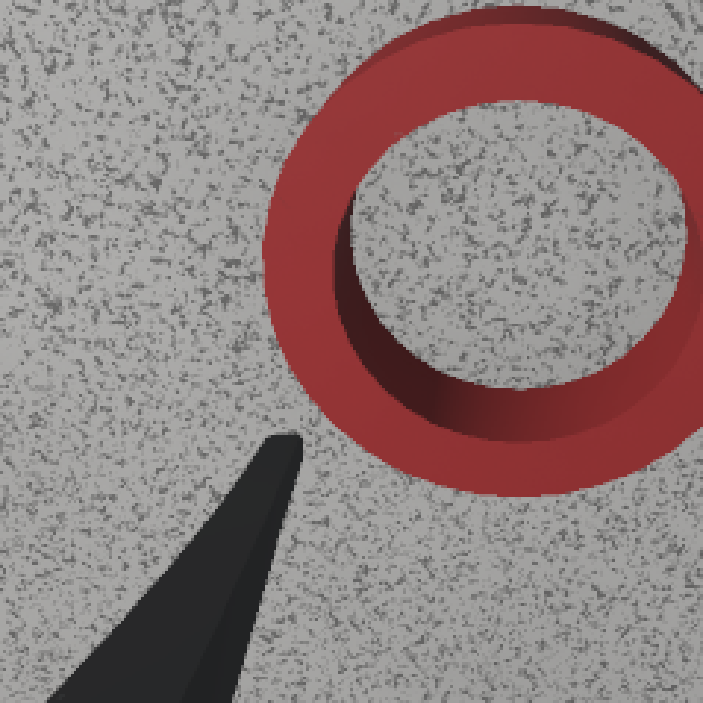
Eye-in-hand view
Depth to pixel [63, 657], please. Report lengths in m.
0.301 metres

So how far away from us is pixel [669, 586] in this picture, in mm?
261 millimetres

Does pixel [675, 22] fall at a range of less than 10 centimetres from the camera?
no

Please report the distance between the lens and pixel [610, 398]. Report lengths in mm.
222 millimetres

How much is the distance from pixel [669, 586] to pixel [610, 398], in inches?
2.8 inches

